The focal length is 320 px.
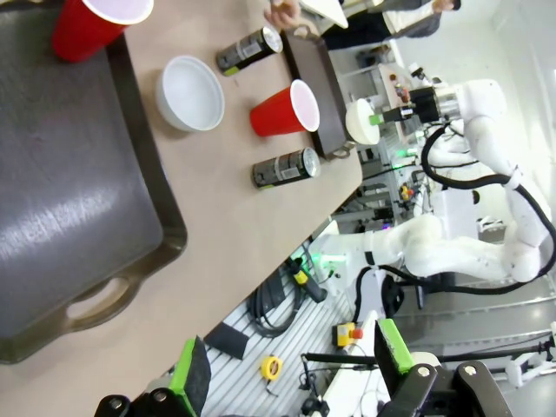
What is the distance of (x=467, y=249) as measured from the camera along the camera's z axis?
2.502 ft

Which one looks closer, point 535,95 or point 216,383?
point 216,383

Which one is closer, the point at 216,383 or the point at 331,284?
the point at 216,383

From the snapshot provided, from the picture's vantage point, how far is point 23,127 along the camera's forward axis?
239 mm

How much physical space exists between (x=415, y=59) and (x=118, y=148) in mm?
4145

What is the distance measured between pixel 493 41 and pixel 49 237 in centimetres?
450.7

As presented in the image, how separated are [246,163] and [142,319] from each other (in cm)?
32.4

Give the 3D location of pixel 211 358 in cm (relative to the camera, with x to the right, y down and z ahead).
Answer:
(-13.7, 30.0, 59.5)

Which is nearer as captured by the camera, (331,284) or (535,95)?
(331,284)

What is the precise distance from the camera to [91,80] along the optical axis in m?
0.31

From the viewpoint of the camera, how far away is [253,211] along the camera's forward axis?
555 mm

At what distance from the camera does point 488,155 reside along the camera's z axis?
1.930 feet

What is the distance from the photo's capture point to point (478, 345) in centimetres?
248.7

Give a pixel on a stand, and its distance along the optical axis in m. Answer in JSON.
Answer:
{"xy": [273, 290], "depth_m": 0.787}

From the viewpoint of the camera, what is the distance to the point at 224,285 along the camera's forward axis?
0.47m

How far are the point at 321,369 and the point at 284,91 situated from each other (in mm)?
866

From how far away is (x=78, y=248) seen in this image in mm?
288

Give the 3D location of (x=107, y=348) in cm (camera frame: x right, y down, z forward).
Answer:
(-19.0, 15.1, 29.4)
